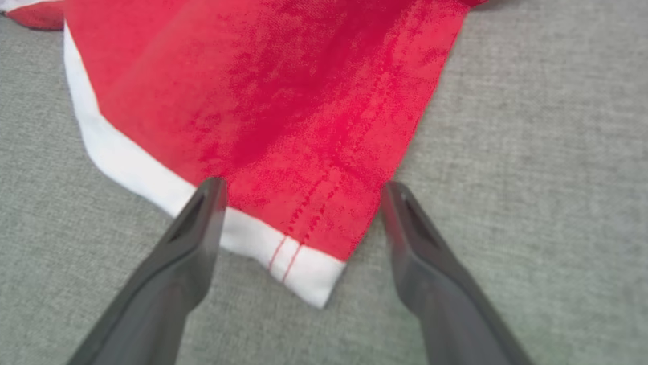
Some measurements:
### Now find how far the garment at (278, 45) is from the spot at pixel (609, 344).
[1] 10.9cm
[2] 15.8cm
1

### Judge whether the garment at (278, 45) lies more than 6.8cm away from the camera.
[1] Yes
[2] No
1

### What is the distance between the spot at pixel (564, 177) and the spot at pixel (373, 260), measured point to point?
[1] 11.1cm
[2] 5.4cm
2

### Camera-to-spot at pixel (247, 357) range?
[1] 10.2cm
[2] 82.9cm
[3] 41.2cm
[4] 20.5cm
1

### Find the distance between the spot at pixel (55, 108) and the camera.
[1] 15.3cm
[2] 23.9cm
1

